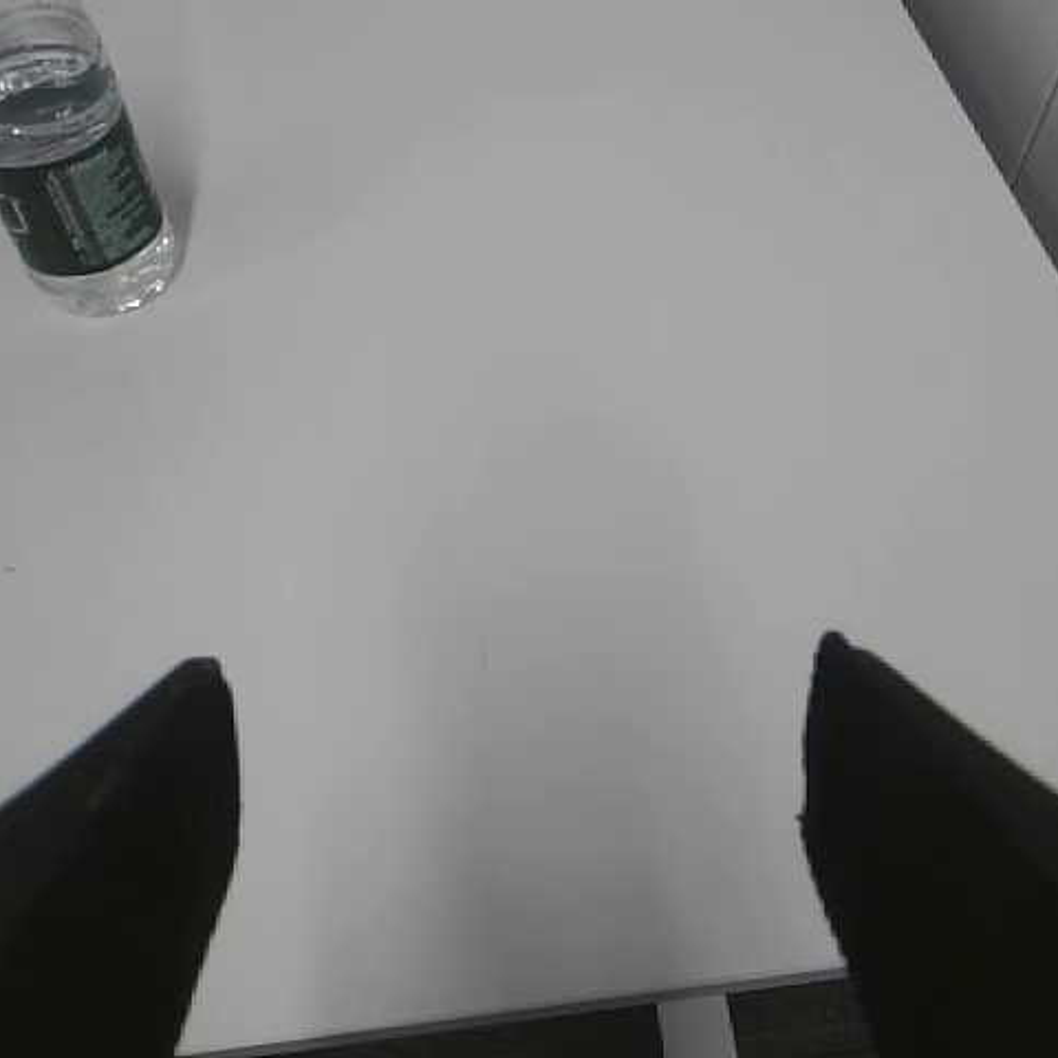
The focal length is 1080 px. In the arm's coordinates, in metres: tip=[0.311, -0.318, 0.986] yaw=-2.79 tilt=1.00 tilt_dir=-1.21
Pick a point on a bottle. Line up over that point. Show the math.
Bottle: pixel (20, 67)
Spot straight below the gripper: (517, 1004)
Error right in the image: about -0.167 m
Error up in the image: about 0.283 m
Image right, in the arm's axes = (cos(yaw), sin(yaw)) = (cos(-2.79), sin(-2.79)) = (-0.939, -0.344)
Image up, in the arm's axes = (-sin(yaw), cos(yaw)) = (0.344, -0.939)
Move = error right * image right + error up * image up = -0.167 * (-0.939, -0.344) + 0.283 * (0.344, -0.939) = (0.254, -0.208) m
Goal = tip + move = (0.311, -0.318) + (0.254, -0.208) = (0.565, -0.526) m
Distance to move = sqrt(0.254^2 + (-0.208)^2) = 0.328 m
Lined up before the move (within 0.02 m)? 0.328 >= 0.02, so no
